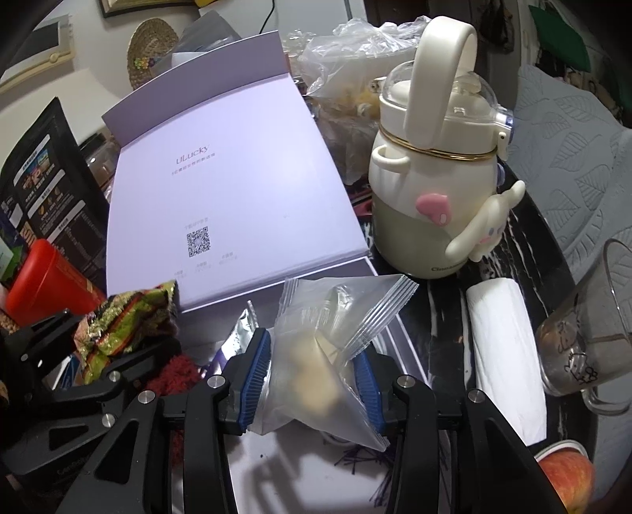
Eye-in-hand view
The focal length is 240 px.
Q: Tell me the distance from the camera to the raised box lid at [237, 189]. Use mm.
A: 170
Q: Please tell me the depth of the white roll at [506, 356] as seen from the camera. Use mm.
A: 119
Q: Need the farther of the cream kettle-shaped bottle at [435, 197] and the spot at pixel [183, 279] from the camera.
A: spot at pixel [183, 279]
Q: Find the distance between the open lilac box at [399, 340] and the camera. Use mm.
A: 129
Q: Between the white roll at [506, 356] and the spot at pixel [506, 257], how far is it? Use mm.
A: 122
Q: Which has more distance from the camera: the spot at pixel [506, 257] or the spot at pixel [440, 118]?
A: spot at pixel [506, 257]
